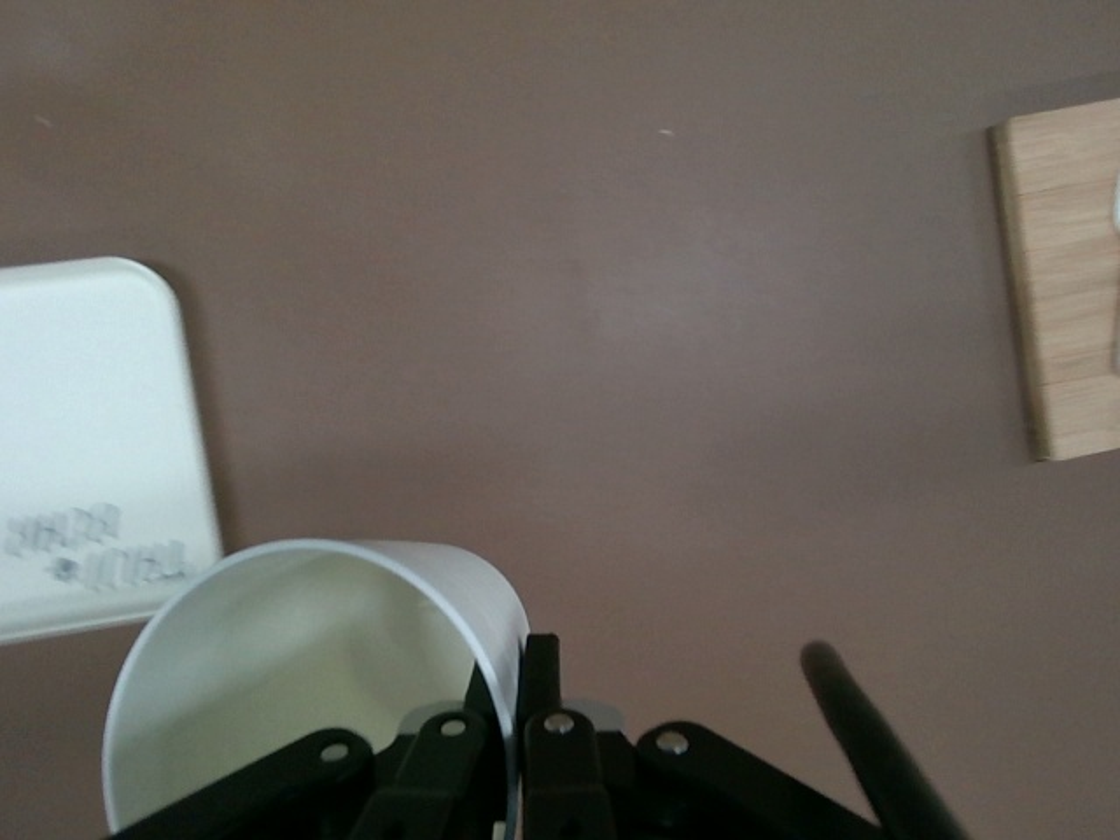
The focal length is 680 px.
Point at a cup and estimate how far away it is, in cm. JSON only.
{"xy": [301, 637], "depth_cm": 18.8}
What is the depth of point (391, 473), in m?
0.437
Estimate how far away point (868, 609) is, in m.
0.477
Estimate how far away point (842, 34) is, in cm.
45.0
